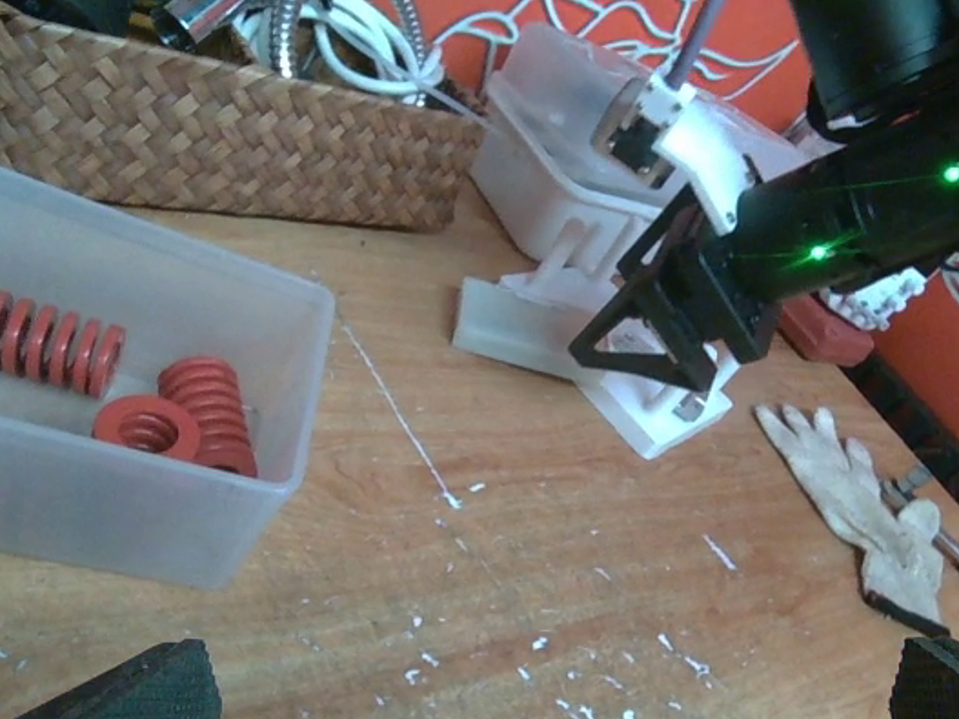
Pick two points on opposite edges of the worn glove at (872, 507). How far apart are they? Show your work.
True span ~ 19.9 cm
Opposite edges: (815, 411), (945, 628)
Apparent span = sqrt((945 - 815)**2 + (628 - 411)**2) = 253 px
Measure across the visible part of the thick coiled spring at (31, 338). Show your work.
True span ~ 2.7 cm
Opposite edges: (20, 375), (41, 307)
Apparent span = sqrt((41 - 20)**2 + (375 - 307)**2) = 71 px
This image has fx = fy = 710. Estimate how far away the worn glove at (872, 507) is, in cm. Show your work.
Depth = focal length * true span / apparent span = 710 * 19.9 / 253 = 55.8 cm
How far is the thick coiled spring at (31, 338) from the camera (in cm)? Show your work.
Depth = focal length * true span / apparent span = 710 * 2.7 / 71 = 27.0 cm
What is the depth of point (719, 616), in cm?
38.3
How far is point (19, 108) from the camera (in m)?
0.301
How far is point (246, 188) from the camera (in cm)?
38.4
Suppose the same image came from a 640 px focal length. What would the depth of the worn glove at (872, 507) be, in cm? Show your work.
Depth = focal length * true span / apparent span = 640 * 19.9 / 253 = 50.3 cm
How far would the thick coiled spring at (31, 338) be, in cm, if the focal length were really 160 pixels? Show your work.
Depth = focal length * true span / apparent span = 160 * 2.7 / 71 = 6.1 cm
